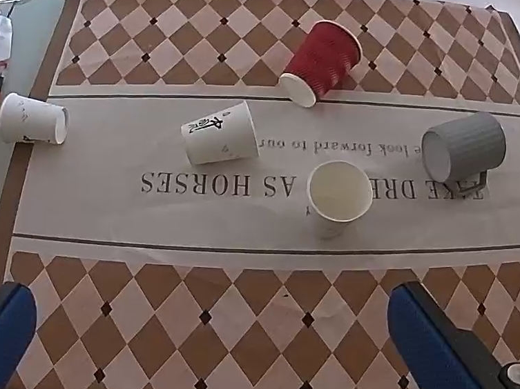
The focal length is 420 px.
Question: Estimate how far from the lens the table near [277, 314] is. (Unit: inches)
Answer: 19

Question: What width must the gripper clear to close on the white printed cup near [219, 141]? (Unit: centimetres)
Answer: 6

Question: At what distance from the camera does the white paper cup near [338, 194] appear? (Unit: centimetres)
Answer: 47

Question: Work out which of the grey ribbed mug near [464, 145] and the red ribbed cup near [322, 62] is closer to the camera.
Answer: grey ribbed mug

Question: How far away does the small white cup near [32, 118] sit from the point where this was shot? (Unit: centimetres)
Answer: 56

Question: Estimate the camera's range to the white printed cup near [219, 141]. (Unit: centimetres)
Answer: 53

